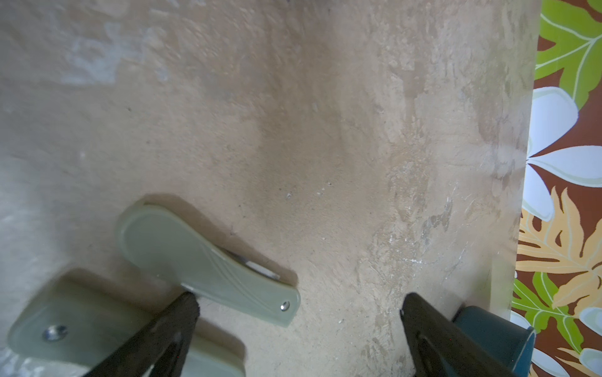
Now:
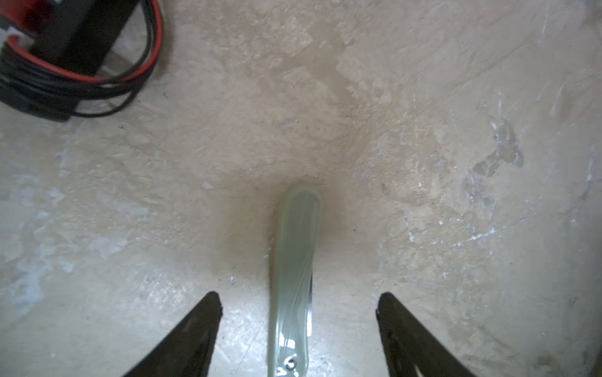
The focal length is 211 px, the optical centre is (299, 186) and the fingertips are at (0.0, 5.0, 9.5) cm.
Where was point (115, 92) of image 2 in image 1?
out of view
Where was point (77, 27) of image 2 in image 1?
out of view
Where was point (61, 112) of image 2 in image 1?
out of view
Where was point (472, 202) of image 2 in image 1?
[421, 237]
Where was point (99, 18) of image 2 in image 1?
out of view
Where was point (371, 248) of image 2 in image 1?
[371, 232]
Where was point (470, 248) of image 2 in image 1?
[408, 266]
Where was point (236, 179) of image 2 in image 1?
[333, 119]
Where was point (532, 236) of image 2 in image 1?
[431, 276]
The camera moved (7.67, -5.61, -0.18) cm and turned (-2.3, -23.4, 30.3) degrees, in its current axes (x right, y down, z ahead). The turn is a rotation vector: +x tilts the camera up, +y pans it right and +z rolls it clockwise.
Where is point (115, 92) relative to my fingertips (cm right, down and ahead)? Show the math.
In image 1: out of view, so can't triangulate
Depth by eye ≈ 8.9 cm
Right of the camera ≈ -7.8 cm
Down from the camera ≈ -3.7 cm
From the fingertips = (right, down, depth) − fingertips = (-7.8, -3.7, 8.9) − (0.0, 5.0, 9.5) = (-7.8, -8.7, -0.6) cm
Between the fingers? no
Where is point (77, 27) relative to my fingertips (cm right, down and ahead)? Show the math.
In image 1: out of view, so can't triangulate
Depth by eye ≈ 8.3 cm
Right of the camera ≈ -8.7 cm
Down from the camera ≈ -5.9 cm
From the fingertips = (right, down, depth) − fingertips = (-8.7, -5.9, 8.3) − (0.0, 5.0, 9.5) = (-8.7, -10.9, -1.2) cm
Between the fingers? no
